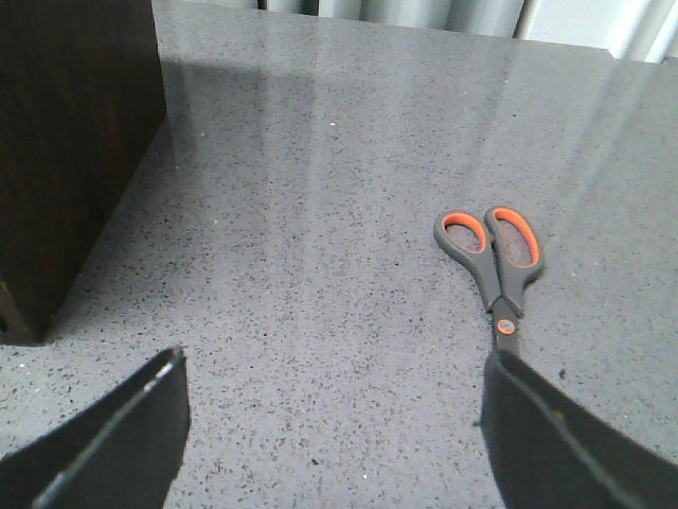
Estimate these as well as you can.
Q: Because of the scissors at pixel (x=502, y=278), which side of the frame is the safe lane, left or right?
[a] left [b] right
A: a
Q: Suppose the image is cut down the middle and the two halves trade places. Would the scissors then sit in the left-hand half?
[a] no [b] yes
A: b
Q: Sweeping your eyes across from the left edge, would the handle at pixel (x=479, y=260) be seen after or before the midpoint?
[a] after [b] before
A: a
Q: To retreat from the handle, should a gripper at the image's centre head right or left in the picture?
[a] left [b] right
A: a
